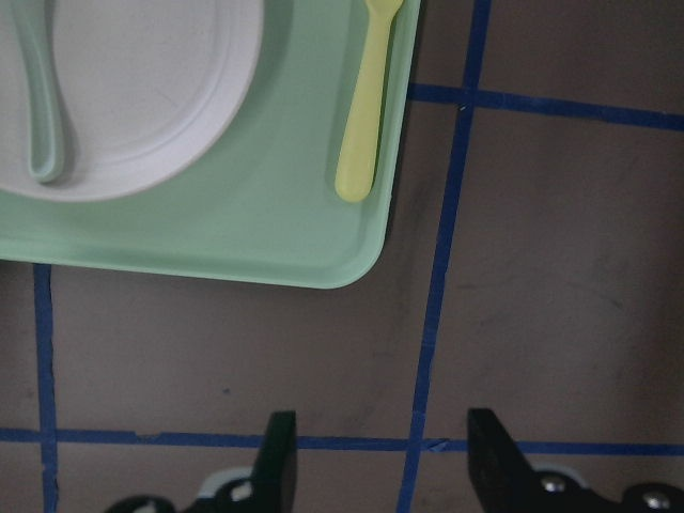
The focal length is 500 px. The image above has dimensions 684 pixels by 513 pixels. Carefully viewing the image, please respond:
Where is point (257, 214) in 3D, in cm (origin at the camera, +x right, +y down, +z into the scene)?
(-5.1, -2.6, 29.5)

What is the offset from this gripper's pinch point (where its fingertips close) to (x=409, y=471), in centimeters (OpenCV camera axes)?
(3.5, 9.4, 19.2)

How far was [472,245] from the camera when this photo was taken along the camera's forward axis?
0.315m

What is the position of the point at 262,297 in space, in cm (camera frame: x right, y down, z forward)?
(-5.0, 2.4, 30.9)

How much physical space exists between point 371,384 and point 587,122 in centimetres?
21.4

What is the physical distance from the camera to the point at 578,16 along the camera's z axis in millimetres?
288

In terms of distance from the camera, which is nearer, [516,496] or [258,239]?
[516,496]

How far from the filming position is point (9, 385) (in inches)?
11.99

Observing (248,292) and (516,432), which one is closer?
(248,292)

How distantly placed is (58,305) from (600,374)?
360 mm

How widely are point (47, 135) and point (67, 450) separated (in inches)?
7.85

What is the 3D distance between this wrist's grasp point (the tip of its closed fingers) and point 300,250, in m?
0.160

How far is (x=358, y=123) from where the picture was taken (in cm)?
28.3

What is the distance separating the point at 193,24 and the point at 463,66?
0.152 m

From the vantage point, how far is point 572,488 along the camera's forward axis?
0.116 meters

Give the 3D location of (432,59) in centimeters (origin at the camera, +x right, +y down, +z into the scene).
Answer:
(5.1, -11.5, 28.6)

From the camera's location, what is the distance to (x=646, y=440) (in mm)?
368

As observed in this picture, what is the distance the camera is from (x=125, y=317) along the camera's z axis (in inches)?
11.90

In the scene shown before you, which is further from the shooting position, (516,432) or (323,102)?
(516,432)

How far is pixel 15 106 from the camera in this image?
265 millimetres

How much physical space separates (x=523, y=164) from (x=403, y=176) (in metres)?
0.075

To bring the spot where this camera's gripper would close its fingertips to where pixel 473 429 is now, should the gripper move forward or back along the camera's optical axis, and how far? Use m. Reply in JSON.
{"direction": "back", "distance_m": 0.022}

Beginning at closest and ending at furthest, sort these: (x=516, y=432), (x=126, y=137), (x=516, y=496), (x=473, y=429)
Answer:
(x=516, y=496)
(x=473, y=429)
(x=126, y=137)
(x=516, y=432)

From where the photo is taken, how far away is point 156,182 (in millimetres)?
261

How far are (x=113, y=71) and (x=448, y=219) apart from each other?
0.208 m

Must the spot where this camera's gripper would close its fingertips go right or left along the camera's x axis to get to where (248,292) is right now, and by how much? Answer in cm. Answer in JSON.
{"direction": "left", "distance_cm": 7.1}

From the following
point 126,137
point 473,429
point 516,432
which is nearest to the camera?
point 473,429
